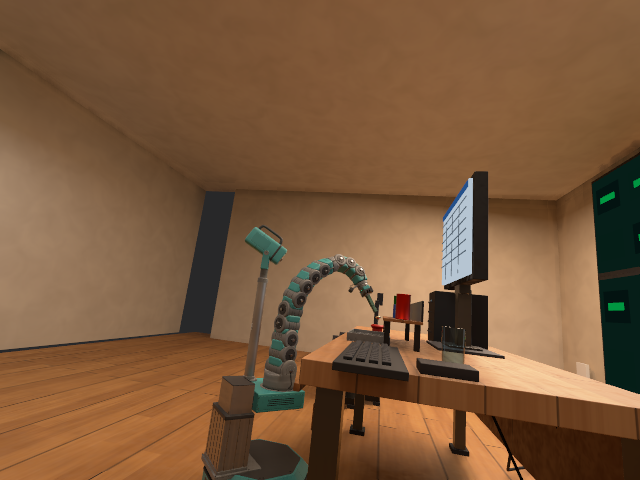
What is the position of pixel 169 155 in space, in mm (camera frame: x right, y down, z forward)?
(-2706, -1519, 5661)

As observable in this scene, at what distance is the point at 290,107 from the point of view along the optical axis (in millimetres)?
3872

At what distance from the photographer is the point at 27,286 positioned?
382.4cm

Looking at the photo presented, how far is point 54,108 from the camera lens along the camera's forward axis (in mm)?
3992

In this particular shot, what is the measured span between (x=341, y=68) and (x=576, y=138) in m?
3.049

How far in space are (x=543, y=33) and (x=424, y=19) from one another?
968 millimetres

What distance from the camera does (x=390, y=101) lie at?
355.9 cm

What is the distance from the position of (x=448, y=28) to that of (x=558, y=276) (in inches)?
190.80

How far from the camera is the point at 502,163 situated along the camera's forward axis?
4.649 metres

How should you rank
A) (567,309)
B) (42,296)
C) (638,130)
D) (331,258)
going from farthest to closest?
(567,309) > (42,296) > (638,130) > (331,258)

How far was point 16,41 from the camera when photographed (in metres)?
3.272

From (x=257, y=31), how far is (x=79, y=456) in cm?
328.7

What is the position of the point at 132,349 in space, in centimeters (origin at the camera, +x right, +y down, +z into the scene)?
(-264.0, 154.1, 443.2)

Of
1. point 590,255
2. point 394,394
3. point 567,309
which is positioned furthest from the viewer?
point 567,309

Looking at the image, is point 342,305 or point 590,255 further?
point 342,305

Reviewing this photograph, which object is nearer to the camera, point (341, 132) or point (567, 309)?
point (341, 132)

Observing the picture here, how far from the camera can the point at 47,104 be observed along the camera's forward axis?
12.824ft

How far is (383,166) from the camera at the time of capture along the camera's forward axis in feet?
16.950

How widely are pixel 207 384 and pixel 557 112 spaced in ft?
15.365

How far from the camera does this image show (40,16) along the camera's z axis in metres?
2.921

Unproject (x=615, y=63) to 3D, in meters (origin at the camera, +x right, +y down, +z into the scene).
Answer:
(2.574, -1.538, 2.743)

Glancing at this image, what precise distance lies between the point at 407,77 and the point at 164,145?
4.082 meters

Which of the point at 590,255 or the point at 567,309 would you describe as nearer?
the point at 590,255
